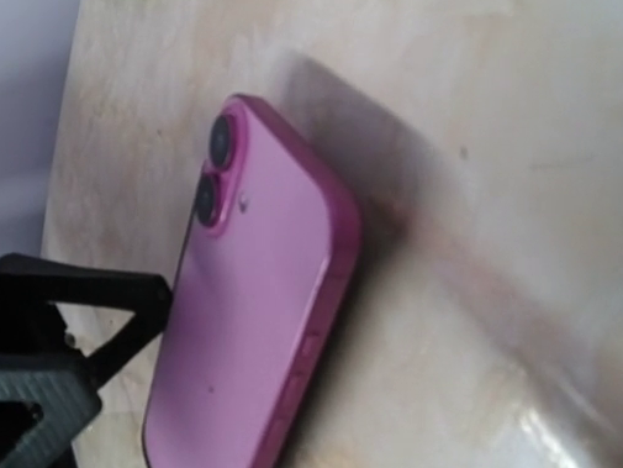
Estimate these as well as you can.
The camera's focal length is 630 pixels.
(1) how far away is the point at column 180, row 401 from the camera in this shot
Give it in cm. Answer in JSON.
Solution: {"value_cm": 19.7}
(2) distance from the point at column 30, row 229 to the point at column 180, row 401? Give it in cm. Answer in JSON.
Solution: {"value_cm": 46.0}
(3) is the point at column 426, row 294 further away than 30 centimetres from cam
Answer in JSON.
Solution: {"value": false}
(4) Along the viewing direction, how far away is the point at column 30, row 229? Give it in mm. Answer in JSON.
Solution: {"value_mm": 587}
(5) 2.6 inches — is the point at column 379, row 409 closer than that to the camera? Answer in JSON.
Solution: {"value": false}
